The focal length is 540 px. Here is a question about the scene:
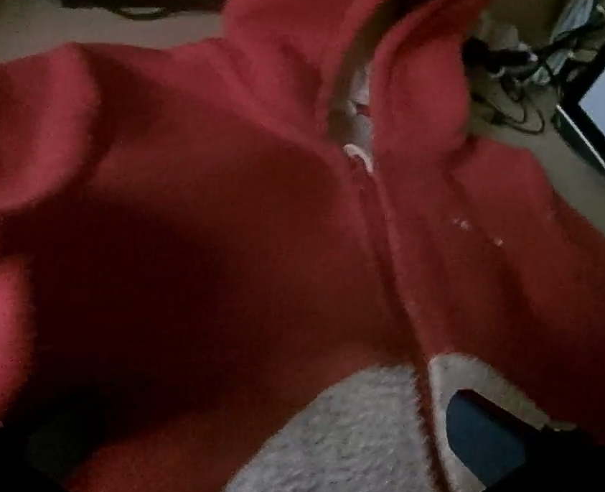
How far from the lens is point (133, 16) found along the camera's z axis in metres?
0.30

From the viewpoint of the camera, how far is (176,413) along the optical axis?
148mm

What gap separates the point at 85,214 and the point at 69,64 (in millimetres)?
82

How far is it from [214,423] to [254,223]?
8.1 centimetres

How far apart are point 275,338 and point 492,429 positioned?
89mm

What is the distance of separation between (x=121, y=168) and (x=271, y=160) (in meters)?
0.07

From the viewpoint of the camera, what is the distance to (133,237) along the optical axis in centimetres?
17.4

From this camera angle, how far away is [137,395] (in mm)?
146

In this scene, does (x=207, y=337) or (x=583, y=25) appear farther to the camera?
(x=583, y=25)

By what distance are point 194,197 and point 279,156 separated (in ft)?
0.16

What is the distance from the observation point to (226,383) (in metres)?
0.16

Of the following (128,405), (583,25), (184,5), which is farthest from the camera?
(583,25)

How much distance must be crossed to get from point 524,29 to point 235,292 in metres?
0.46

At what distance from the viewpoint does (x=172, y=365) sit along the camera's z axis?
0.16 metres

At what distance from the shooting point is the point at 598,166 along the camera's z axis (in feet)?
1.48

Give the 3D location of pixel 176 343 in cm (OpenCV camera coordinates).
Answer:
(-3.9, 3.1, 16.1)

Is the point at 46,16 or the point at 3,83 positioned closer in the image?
the point at 3,83

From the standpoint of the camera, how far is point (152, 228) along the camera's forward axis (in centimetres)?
18.1

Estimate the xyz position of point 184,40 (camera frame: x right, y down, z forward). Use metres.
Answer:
(-0.072, -0.127, 0.304)

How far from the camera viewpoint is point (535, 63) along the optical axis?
48.0cm

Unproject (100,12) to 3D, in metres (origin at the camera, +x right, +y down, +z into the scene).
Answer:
(-0.123, -0.145, 0.289)

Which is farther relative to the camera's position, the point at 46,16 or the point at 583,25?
the point at 583,25

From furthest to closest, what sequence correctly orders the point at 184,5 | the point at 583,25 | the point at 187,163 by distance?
the point at 583,25 > the point at 184,5 > the point at 187,163
